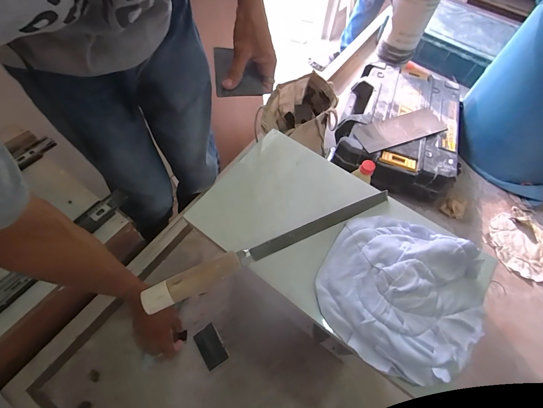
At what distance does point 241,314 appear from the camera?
58.8 centimetres

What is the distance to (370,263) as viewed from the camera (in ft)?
1.055

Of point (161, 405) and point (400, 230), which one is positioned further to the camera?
point (161, 405)

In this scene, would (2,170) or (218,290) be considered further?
(218,290)

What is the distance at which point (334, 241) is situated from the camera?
0.340 meters

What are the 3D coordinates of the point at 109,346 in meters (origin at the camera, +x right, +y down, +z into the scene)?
(-0.337, 0.295, 0.572)

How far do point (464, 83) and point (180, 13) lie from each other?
1.087 meters

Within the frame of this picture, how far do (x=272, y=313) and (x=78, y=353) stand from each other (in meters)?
0.402

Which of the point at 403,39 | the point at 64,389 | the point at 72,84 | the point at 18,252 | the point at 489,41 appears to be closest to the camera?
the point at 18,252

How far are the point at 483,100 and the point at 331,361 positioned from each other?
3.211 feet

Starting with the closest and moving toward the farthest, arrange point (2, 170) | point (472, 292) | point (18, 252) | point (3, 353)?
point (2, 170), point (18, 252), point (472, 292), point (3, 353)

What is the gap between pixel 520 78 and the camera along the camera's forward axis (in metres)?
0.842

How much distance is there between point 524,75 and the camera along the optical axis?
0.830 meters

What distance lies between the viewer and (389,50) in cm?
90.4

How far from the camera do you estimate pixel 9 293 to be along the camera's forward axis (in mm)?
475

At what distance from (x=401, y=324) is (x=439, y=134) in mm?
663

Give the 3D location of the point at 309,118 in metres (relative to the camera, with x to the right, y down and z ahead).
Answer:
(0.113, -0.252, 0.808)

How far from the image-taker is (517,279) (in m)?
0.720

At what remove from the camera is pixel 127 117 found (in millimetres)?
487

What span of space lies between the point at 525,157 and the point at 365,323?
3.414 ft

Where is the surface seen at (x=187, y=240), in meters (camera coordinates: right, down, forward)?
(-0.206, 0.089, 0.674)

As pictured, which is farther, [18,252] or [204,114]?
[204,114]

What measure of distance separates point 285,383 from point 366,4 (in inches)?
61.92
